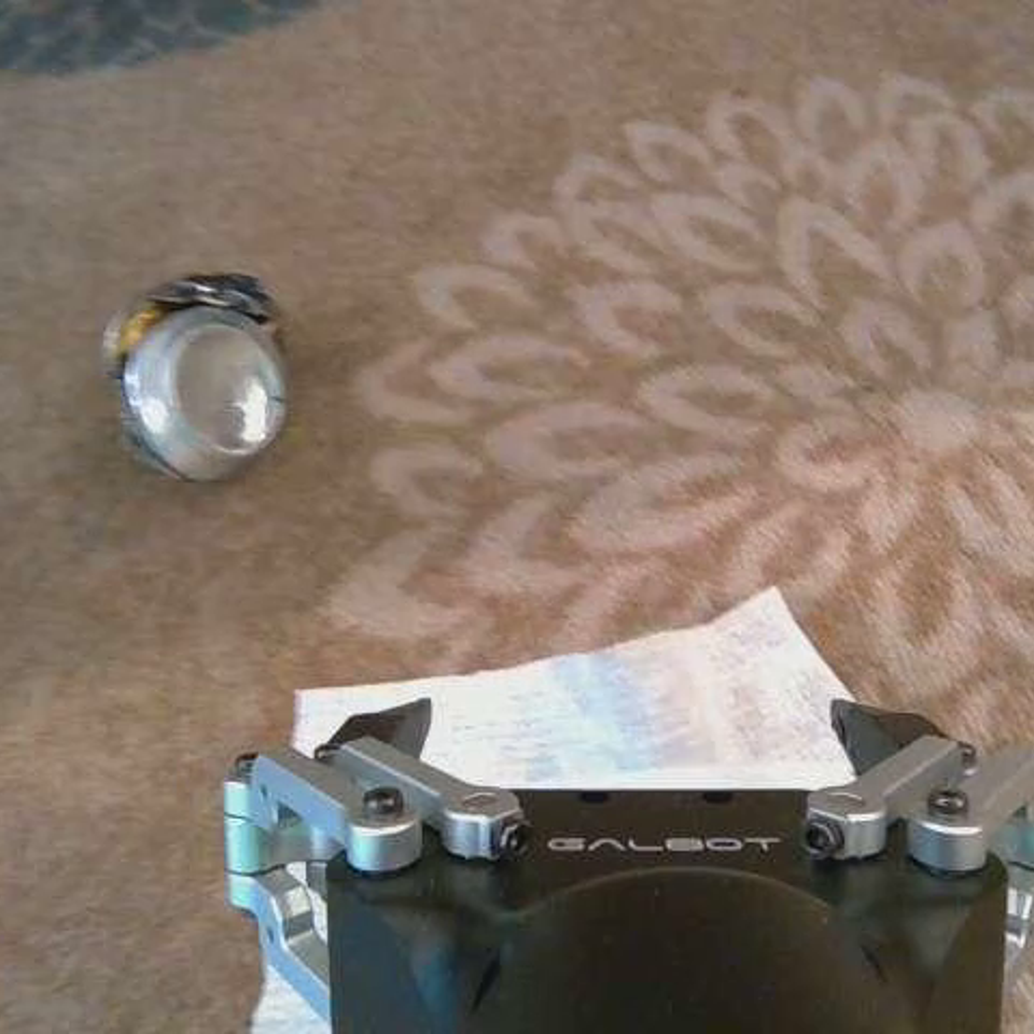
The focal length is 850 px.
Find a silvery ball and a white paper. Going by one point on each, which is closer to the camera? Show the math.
Silvery ball: at (201, 393), depth ≈ 30.4 cm
White paper: at (604, 699), depth ≈ 27.3 cm
Comparison: 27.3 < 30.4
Closer: white paper
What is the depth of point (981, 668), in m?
0.27
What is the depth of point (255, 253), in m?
0.40
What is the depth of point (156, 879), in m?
0.26
